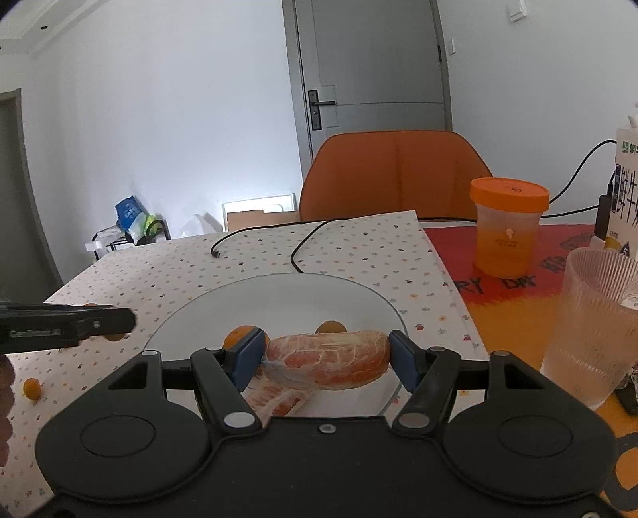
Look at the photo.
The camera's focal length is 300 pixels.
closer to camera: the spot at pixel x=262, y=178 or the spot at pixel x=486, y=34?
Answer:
the spot at pixel x=486, y=34
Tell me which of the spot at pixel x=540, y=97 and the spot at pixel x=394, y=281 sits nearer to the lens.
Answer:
the spot at pixel x=394, y=281
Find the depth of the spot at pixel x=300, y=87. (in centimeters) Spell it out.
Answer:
one hundred forty-two centimetres
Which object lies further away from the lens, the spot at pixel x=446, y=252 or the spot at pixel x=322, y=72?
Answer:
the spot at pixel x=322, y=72
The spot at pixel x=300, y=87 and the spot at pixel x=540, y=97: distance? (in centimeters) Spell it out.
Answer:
one hundred twenty-one centimetres
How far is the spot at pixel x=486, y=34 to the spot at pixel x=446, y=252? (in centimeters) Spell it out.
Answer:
one hundred ten centimetres
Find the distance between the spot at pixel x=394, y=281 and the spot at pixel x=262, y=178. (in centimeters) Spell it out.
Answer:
one hundred fifty-two centimetres
